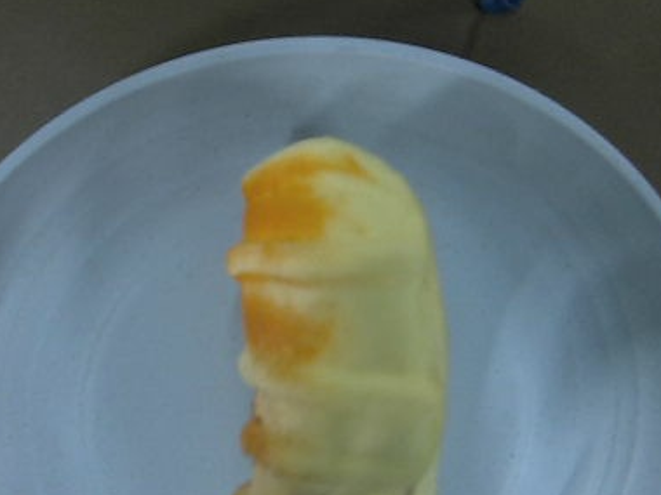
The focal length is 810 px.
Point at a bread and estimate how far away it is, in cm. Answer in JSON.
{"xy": [333, 259], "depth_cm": 15.4}
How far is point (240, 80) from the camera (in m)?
0.18
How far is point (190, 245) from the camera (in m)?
0.20
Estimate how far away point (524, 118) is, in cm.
17.7
